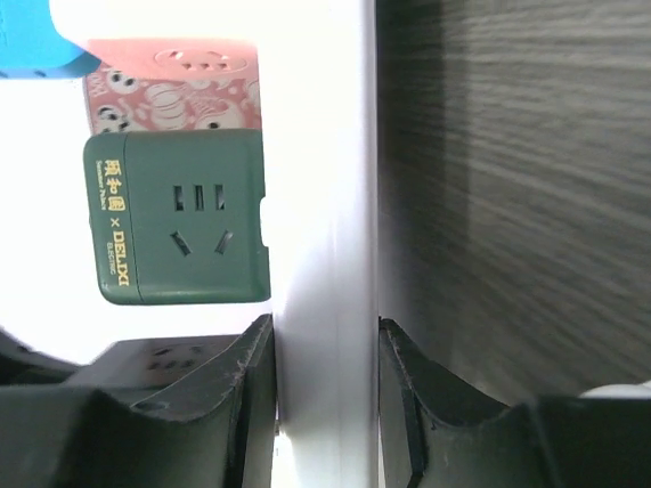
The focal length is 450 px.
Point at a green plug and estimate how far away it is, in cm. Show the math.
Pixel: (178, 217)
Edges: (173, 131), (179, 303)
Span in pixels = sqrt((179 - 173)^2 + (303 - 131)^2) = 172 px
Real span ≈ 5.7 cm
Depth = focal length * real span / span in pixels = 450 * 5.7 / 172 = 14.9 cm
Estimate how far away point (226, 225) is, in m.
0.146
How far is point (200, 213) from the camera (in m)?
0.146
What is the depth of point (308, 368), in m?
0.124
